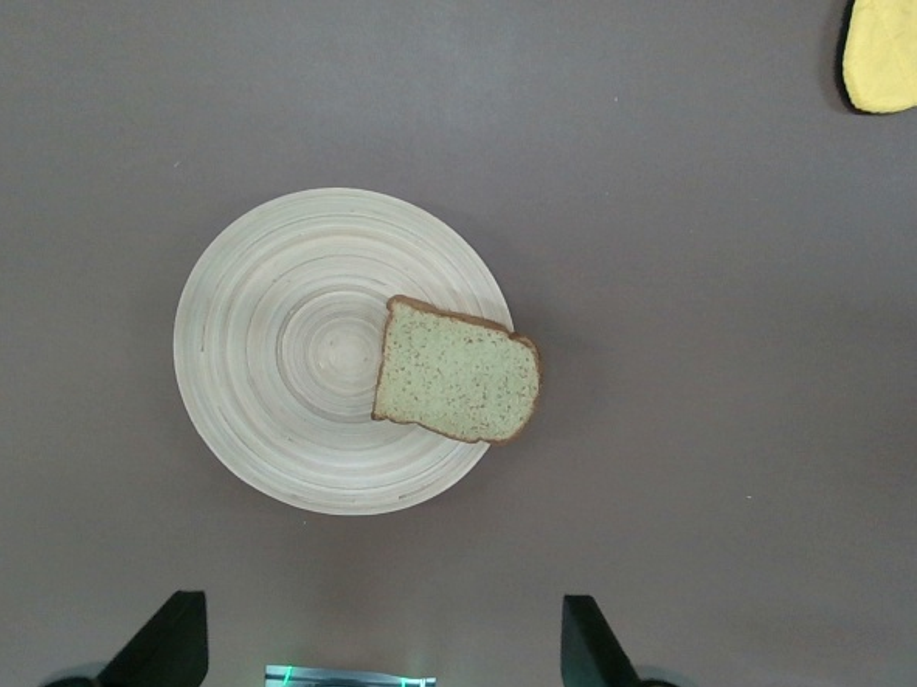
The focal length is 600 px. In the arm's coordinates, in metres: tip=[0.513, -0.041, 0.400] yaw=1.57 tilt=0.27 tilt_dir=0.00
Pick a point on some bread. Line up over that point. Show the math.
Bread: at (460, 376)
Spot straight below the gripper: (412, 298)
Error right in the image ≈ 0.040 m
Error up in the image ≈ -0.064 m
Image right, in the arm's axes = (cos(yaw), sin(yaw)) = (cos(1.57), sin(1.57)) = (0.001, 1.000)
Image up, in the arm's axes = (-sin(yaw), cos(yaw)) = (-1.000, 0.001)
Move = error right × image right + error up × image up = 0.040 × (0.001, 1.000) + (-0.064) × (-1.000, 0.001) = (0.064, 0.040) m
New position = tip + move = (0.513, -0.041) + (0.064, 0.040) = (0.577, -0.001) m
Length of the move = √(0.064² + 0.040²) = 0.075 m
Lined up before moving (within 0.02 m)? 0.075 ≥ 0.02, so no
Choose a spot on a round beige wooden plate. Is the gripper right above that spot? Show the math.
Round beige wooden plate: at (281, 317)
Spot straight below the gripper: (412, 298)
Error right in the image ≈ -0.118 m
Error up in the image ≈ -0.018 m
Image right, in the arm's axes = (cos(yaw), sin(yaw)) = (cos(1.57), sin(1.57)) = (0.001, 1.000)
Image up, in the arm's axes = (-sin(yaw), cos(yaw)) = (-1.000, 0.001)
Move = error right × image right + error up × image up = -0.118 × (0.001, 1.000) + (-0.018) × (-1.000, 0.001) = (0.018, -0.118) m
New position = tip + move = (0.513, -0.041) + (0.018, -0.118) = (0.531, -0.159) m
Length of the move = √(0.018² + (-0.118)²) = 0.119 m
Lined up (within 0.02 m)? 0.119 ≥ 0.02, so no
